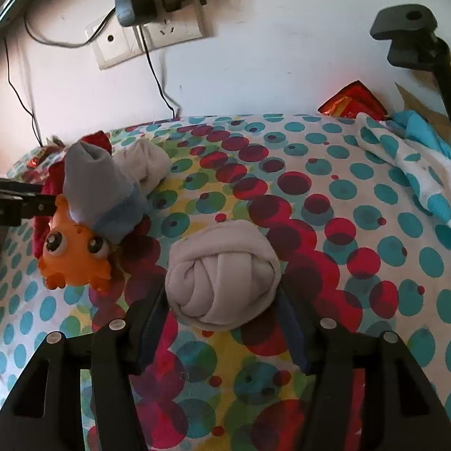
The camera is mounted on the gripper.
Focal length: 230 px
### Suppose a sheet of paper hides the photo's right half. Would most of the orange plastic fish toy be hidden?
no

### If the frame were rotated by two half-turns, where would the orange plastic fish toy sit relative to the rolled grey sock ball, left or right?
left

